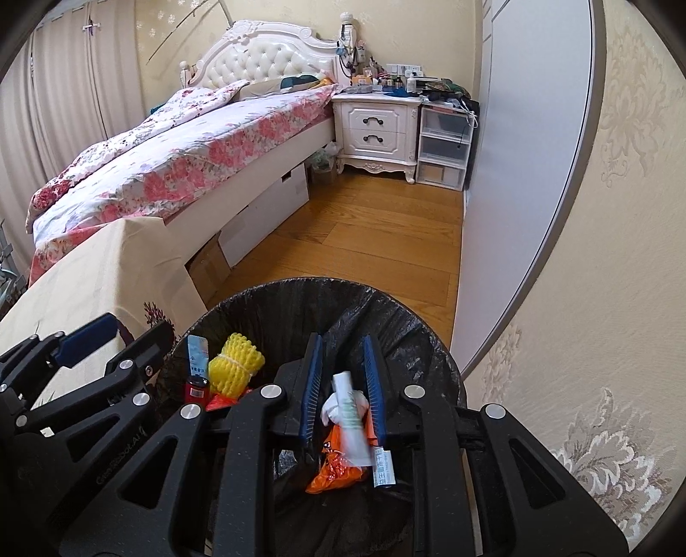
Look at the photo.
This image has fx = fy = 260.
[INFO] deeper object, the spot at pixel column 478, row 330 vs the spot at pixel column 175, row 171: spot at pixel column 175, row 171
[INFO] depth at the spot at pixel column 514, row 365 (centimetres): 26.8
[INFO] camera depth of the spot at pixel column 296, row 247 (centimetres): 120.8
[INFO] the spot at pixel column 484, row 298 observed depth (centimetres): 53.2
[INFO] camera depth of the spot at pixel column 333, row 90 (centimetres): 138.5
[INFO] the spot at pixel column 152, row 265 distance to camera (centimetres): 33.9
